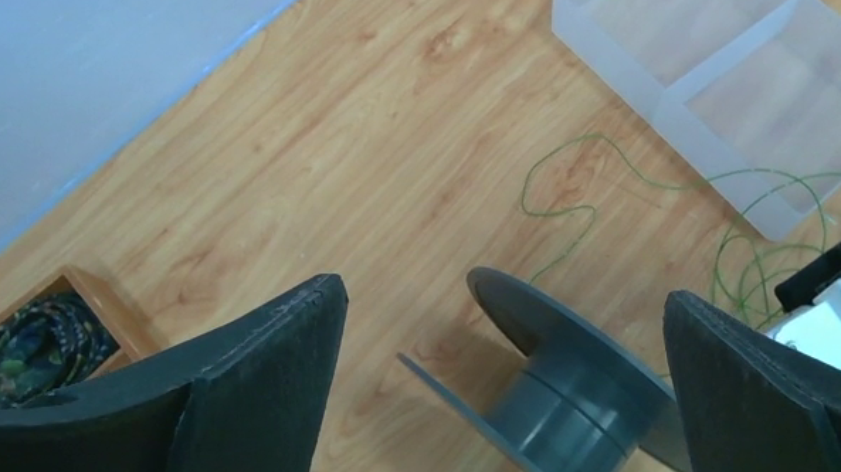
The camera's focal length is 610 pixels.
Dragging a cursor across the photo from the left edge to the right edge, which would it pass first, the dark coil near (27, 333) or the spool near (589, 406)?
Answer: The dark coil.
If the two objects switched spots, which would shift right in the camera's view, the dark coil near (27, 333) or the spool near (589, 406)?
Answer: The dark coil.
